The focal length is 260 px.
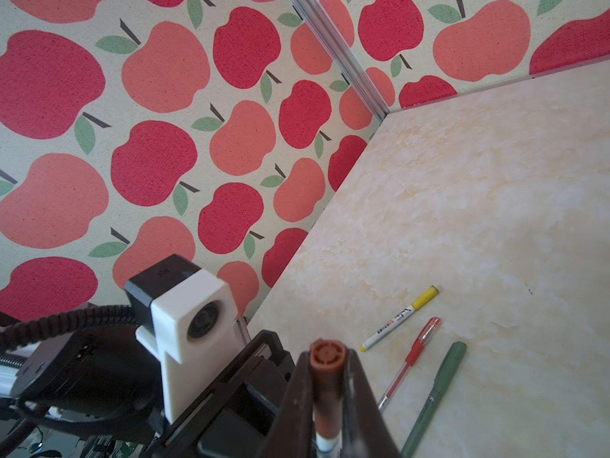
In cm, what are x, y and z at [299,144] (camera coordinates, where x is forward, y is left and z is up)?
(72.9, 1.3, 22.8)

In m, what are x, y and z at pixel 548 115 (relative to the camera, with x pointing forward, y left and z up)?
(0.358, -0.379, 0.165)

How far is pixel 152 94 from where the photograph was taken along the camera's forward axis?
22.43 inches

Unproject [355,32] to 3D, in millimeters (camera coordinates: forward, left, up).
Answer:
(644, -135, 485)

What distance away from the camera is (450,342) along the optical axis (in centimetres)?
30.7

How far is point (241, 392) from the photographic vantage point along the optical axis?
0.542 feet

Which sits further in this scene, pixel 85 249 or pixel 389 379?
pixel 85 249

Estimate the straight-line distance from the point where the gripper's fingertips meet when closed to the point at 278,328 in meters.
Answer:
0.523

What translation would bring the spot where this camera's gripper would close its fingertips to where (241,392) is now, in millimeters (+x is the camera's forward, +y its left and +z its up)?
(69, 45, -47)

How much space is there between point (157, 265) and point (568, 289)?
0.371m

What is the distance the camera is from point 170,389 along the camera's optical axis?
0.149m

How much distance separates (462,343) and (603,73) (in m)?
0.421

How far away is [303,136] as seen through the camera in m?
0.729

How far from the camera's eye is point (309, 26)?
67.9 cm

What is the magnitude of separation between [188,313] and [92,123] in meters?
0.602

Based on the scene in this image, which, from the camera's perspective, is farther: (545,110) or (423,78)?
(423,78)

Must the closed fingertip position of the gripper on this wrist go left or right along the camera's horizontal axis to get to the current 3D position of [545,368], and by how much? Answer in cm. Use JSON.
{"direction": "right", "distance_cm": 22.5}

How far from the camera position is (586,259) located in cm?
24.5

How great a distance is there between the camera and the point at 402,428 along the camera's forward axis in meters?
0.302

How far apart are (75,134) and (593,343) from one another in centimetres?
82.4

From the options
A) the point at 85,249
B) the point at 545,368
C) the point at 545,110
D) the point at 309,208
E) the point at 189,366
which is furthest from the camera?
the point at 309,208

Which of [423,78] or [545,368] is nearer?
[545,368]

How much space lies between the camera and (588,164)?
285 millimetres

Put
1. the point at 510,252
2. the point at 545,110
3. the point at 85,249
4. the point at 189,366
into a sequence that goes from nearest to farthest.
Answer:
1. the point at 189,366
2. the point at 510,252
3. the point at 545,110
4. the point at 85,249

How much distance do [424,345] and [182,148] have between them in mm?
613

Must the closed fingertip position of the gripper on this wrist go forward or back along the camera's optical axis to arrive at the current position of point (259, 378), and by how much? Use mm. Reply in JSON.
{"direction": "forward", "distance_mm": 73}

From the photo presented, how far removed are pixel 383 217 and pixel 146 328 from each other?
1.496ft
